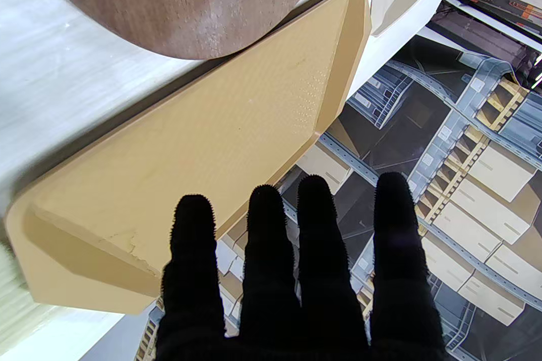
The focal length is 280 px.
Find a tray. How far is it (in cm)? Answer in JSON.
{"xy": [179, 164], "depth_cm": 23.9}
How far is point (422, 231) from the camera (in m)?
0.629
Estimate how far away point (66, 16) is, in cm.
11.5
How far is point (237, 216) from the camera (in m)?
0.438
